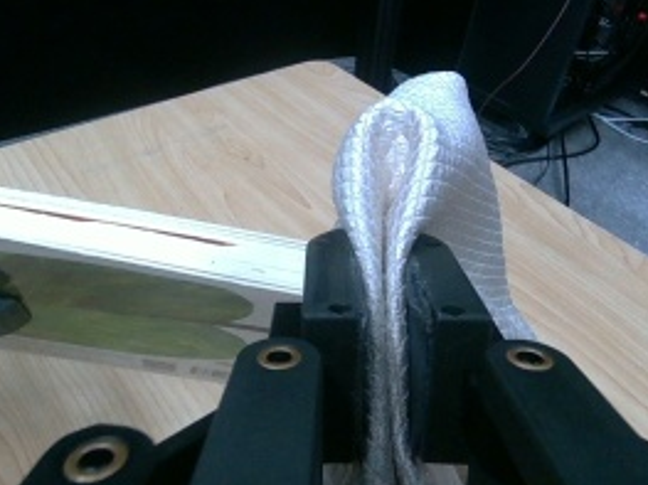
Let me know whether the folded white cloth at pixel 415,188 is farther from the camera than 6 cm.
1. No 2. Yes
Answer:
2
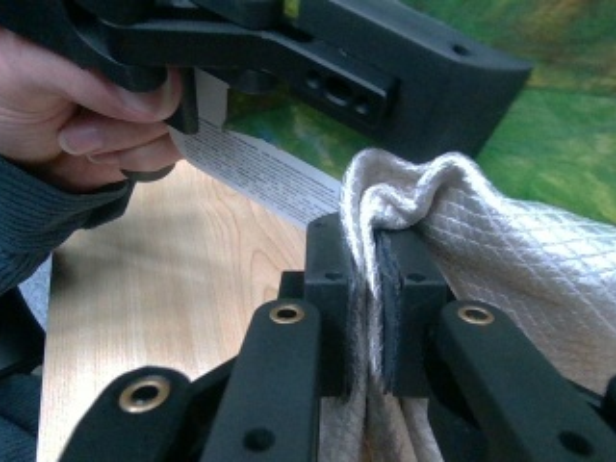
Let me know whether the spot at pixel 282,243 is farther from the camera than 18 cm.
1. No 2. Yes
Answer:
2
